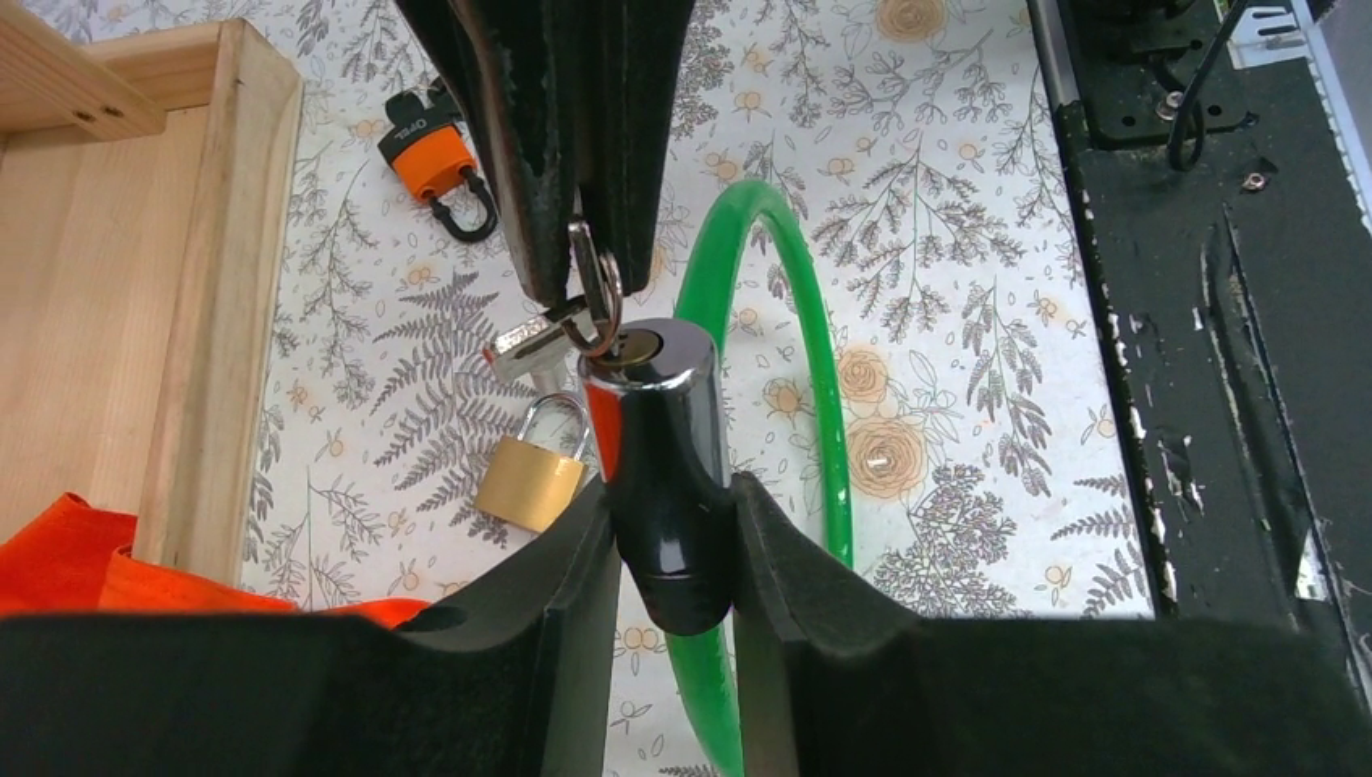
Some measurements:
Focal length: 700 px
(1) Camera-to-brass padlock range?
Solution: about 33.8cm
(2) how wide would u say the lock barrel is
Solution: about 2.0cm
